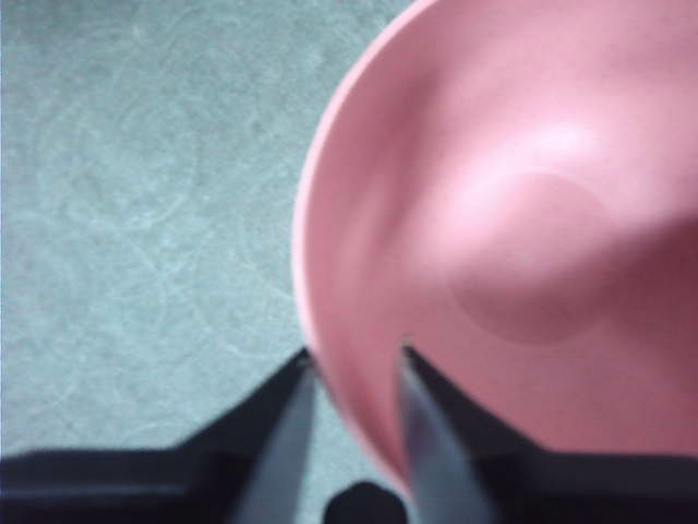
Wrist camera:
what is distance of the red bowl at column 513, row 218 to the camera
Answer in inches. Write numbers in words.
Seven inches

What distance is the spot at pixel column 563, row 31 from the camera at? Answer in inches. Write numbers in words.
Five inches

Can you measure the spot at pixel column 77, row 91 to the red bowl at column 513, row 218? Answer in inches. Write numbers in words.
Eight inches

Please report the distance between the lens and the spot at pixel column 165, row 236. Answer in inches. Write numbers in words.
Eight inches

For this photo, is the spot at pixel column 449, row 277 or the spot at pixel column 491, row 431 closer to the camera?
The spot at pixel column 491, row 431

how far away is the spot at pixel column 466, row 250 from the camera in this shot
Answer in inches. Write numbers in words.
Seven inches

